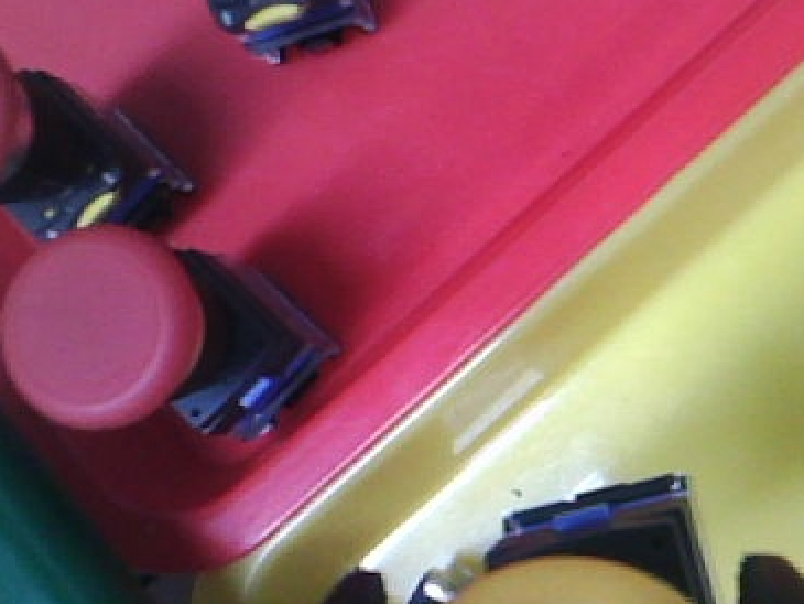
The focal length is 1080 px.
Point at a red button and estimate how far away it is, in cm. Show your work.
Position in the image: (104, 311)
Endpoints: (10, 374), (193, 282)
Size in pixels = √((193 − 10)² + (374 − 282)²) = 205 px
Actual size ≈ 3.8 cm
Depth = focal length × actual size ÷ size in pixels = 1080 × 3.8 ÷ 205 = 20.0 cm
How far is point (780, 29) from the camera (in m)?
0.239
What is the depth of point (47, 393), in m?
0.204
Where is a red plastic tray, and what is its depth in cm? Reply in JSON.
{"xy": [589, 9], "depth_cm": 27.3}
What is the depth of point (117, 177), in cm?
24.6
